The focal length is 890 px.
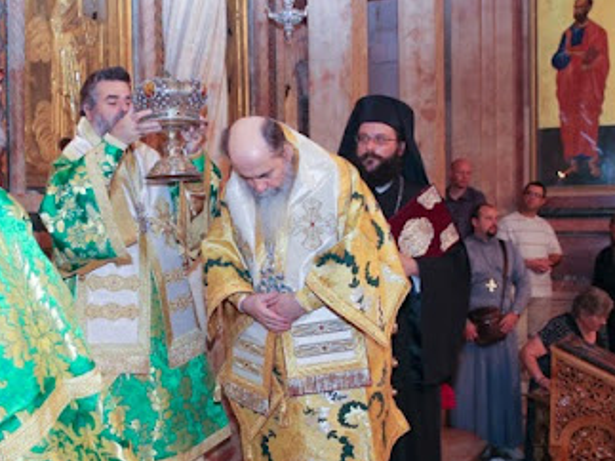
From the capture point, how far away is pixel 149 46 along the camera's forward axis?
7.34 meters

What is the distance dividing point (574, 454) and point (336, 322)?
207 cm

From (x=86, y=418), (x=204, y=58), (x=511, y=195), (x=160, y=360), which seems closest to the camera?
(x=86, y=418)

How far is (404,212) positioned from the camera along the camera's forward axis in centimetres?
368

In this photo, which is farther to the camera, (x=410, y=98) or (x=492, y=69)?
(x=492, y=69)

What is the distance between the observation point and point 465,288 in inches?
147

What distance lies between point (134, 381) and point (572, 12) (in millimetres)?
9694

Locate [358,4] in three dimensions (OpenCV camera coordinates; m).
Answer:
(0.32, -1.45, 5.92)

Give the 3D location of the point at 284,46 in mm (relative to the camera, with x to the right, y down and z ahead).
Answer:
(-264, -2007, 9923)

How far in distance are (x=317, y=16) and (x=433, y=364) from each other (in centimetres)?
298

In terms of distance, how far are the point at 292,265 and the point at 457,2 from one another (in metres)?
9.46

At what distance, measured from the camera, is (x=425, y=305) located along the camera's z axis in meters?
3.60

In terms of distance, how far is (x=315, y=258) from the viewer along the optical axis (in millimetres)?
3212

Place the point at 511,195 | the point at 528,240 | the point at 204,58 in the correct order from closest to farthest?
the point at 204,58
the point at 528,240
the point at 511,195

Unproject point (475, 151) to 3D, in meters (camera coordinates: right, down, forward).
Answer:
(2.13, -1.00, 11.84)

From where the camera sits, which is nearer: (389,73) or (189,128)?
(189,128)

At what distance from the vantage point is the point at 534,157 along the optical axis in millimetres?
11844

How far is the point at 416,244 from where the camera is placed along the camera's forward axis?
3632 mm

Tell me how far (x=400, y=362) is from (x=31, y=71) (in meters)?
3.75

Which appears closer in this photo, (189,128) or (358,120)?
(189,128)

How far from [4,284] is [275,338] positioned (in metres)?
1.79

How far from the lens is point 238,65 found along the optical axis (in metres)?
9.22

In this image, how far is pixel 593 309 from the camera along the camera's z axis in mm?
5137
